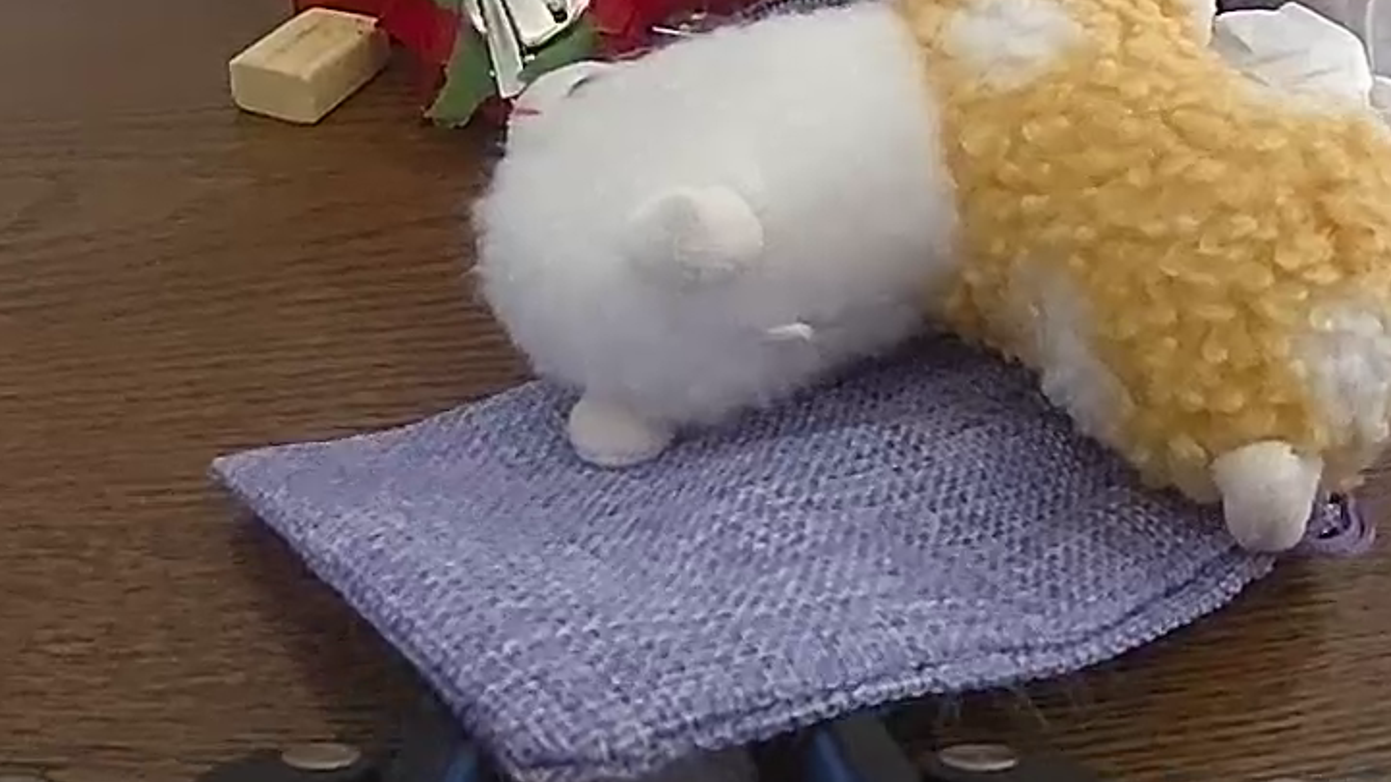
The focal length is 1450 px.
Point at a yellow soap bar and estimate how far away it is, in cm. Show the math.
Location: (317, 58)
Edges: (248, 110), (370, 18)
Apparent size = √((370 - 248)² + (110 - 18)²) = 153 px
Physical size ≈ 3.4 cm
Depth = focal length × physical size / apparent size = 1450 × 3.4 / 153 = 32.2 cm
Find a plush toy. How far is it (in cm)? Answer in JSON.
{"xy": [1025, 155], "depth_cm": 19.0}
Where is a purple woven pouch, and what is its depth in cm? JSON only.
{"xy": [907, 530], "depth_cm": 17.7}
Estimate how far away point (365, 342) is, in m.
0.238
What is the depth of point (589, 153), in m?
0.195
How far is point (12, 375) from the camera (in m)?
0.229
